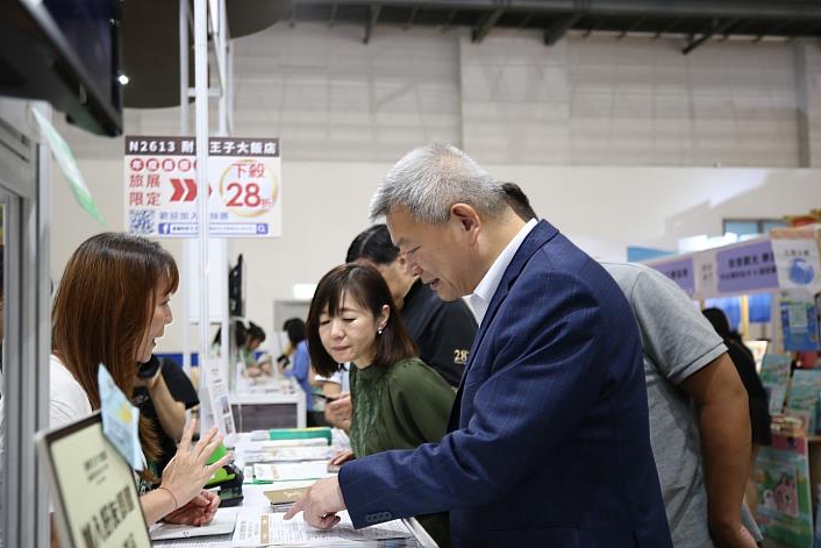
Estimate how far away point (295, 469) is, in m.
2.180
